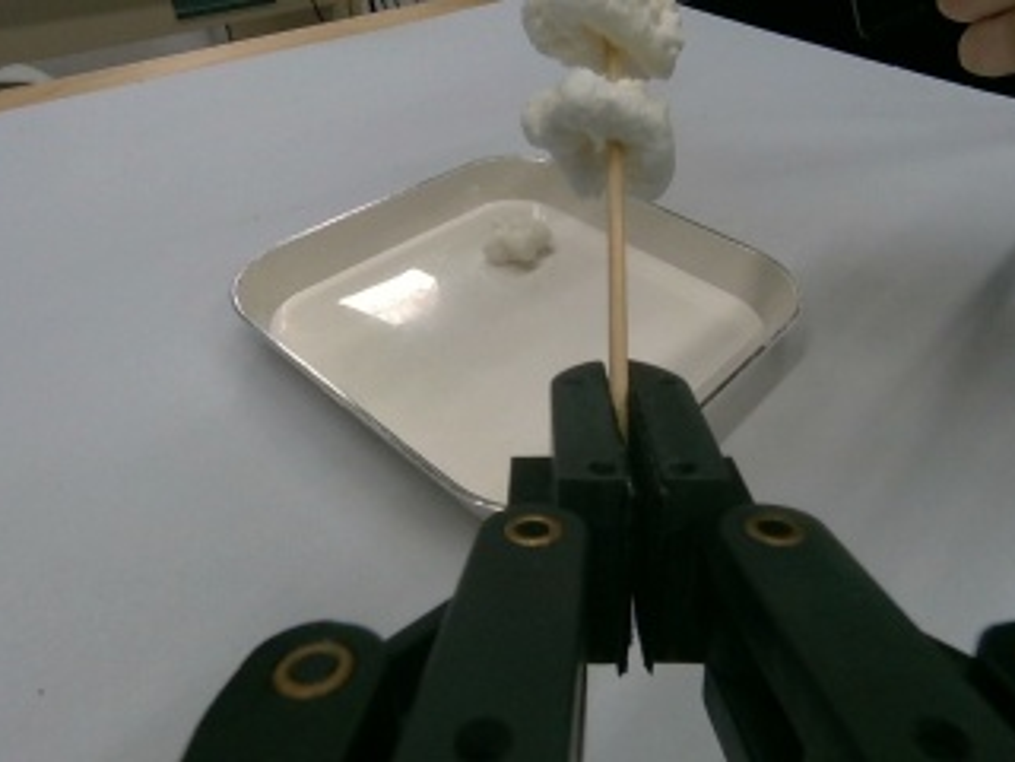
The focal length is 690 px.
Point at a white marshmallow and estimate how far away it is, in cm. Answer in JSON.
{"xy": [572, 42], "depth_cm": 15.1}
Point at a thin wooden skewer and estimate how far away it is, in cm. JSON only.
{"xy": [620, 382], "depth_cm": 10.6}
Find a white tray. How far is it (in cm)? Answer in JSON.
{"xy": [436, 357], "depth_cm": 22.6}
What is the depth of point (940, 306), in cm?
26.5
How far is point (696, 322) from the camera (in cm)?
24.6
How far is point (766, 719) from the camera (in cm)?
6.4
